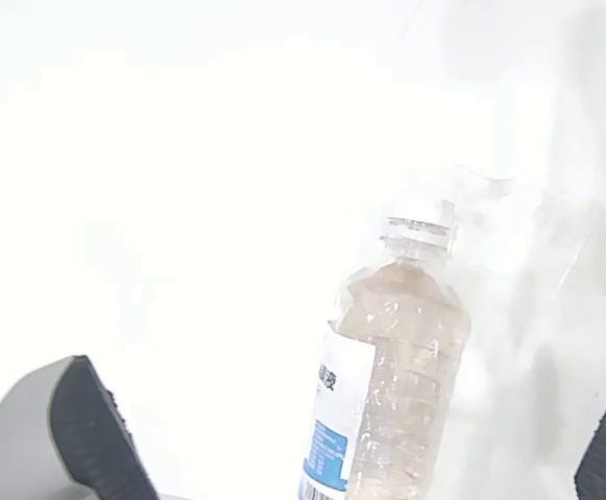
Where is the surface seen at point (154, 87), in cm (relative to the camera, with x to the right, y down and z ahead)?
(-7.6, -8.2, 28.9)

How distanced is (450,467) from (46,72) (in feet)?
1.012

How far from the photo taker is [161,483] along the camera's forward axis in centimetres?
29.6

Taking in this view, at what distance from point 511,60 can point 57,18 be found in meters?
0.233

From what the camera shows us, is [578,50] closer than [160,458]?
Yes

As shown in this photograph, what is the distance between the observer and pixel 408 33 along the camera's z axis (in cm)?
26.5

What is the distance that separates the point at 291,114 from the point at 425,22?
78mm

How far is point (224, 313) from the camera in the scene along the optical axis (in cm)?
28.5

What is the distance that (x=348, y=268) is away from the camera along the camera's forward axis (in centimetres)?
27.2

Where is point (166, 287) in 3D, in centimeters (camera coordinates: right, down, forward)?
(-7.6, 2.1, 29.1)

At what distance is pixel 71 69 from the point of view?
29.8 cm

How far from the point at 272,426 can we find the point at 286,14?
0.215 meters

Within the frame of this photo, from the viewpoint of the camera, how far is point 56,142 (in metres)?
0.301

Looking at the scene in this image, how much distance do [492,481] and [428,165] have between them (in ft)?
0.584

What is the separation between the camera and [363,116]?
269 millimetres

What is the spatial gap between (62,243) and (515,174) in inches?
9.84

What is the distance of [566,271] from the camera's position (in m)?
0.250

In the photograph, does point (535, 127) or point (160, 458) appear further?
point (160, 458)

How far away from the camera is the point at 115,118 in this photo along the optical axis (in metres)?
0.294

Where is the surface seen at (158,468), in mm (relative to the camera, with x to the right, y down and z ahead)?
(-91, 132, 296)
